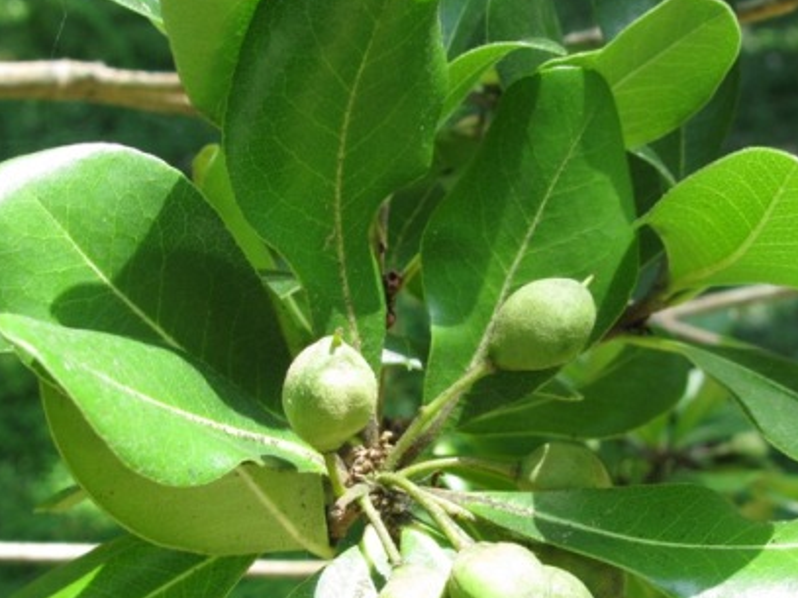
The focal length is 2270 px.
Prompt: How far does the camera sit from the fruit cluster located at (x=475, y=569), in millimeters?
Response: roughly 290 mm

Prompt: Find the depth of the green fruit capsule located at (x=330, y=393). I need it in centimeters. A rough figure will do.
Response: roughly 30 cm

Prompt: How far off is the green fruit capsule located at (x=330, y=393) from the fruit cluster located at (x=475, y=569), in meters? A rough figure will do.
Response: roughly 0.03 m

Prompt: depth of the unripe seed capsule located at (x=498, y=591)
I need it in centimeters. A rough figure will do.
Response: roughly 29 cm

